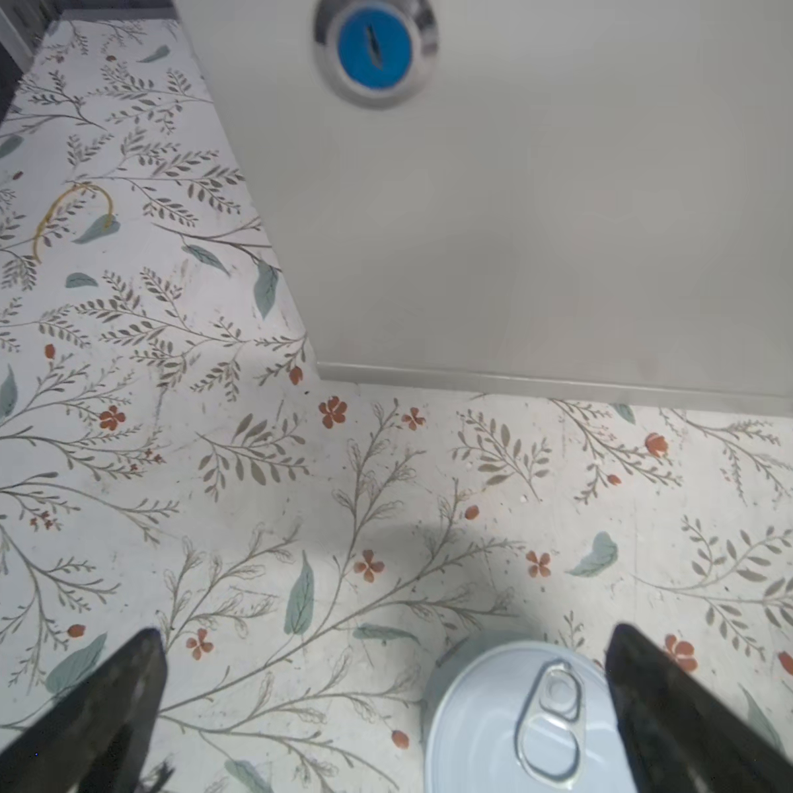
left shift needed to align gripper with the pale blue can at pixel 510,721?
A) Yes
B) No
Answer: B)
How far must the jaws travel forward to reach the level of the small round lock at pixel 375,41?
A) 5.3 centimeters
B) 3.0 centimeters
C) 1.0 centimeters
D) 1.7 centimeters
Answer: A)
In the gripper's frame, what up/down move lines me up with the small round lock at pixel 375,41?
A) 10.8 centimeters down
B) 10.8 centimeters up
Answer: B)
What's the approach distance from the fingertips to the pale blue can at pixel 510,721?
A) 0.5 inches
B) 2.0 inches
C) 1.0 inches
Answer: C)
